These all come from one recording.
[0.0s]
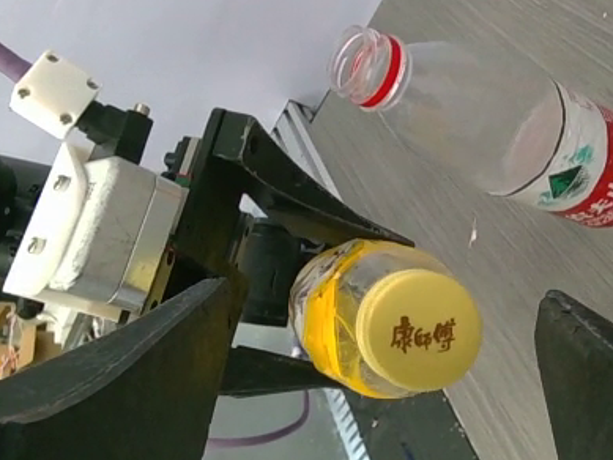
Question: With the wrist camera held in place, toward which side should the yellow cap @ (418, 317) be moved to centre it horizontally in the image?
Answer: left

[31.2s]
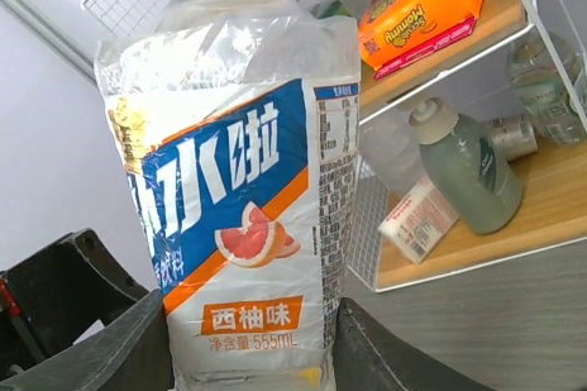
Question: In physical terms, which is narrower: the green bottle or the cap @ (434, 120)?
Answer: cap

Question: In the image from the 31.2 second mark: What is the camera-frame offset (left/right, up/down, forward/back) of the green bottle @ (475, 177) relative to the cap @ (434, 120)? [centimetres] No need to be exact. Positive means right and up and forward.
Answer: 5, -5, 2

